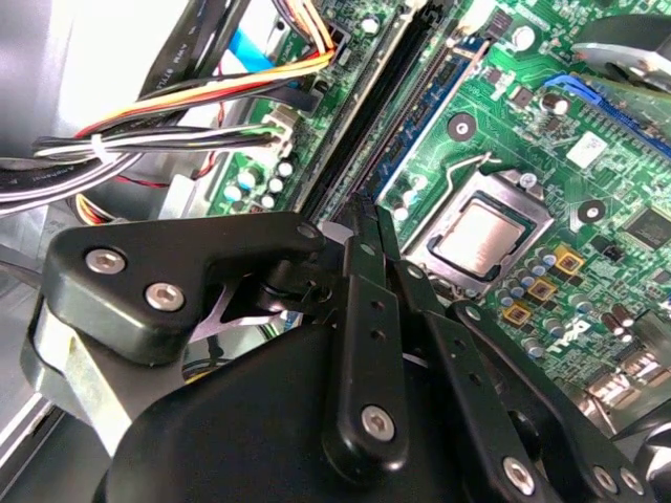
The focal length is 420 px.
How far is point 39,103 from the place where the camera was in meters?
0.199

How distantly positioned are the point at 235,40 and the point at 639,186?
0.179 metres

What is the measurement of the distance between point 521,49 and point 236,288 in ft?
0.461

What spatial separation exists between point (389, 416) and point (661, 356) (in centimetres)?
21.5

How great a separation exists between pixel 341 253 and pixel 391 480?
0.248ft

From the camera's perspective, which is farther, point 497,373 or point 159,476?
point 497,373

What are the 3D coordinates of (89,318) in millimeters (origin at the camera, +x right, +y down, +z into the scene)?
(-42, 12, 70)

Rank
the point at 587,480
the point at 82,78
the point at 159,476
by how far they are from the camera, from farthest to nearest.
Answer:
the point at 82,78 > the point at 587,480 > the point at 159,476

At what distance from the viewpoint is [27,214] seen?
0.523 ft

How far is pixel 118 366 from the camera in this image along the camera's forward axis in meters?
0.070

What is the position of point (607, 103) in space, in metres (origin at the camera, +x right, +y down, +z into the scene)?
(0.103, -0.054, 0.154)

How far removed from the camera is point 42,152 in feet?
0.435

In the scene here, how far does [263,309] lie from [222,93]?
67 millimetres

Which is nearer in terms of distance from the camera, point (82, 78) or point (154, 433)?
point (154, 433)

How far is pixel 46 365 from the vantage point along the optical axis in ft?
0.265

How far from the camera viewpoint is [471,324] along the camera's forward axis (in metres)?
0.117

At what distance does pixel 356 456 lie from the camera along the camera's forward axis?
0.061 meters

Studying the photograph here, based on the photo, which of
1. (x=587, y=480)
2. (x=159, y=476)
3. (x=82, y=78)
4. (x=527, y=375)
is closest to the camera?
(x=159, y=476)

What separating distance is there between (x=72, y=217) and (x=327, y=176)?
112 mm

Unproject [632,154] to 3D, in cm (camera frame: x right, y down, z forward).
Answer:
(12.8, -4.0, 17.6)

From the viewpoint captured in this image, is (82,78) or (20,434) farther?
(82,78)

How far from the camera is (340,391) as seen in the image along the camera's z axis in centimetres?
7.0

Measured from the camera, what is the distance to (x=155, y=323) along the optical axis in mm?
69
